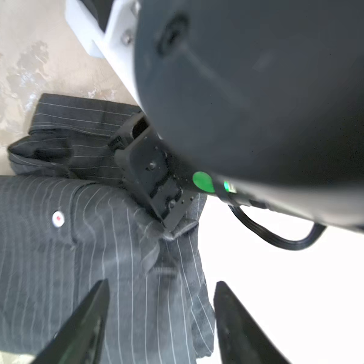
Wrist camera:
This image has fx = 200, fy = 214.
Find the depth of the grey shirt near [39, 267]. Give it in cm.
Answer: 18.5 cm
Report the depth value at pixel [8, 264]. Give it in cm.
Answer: 19.2 cm
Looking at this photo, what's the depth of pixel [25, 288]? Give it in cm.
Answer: 19.0 cm
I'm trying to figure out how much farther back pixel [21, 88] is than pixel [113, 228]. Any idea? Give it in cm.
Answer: 4.6 cm
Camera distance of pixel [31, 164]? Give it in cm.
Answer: 18.3 cm
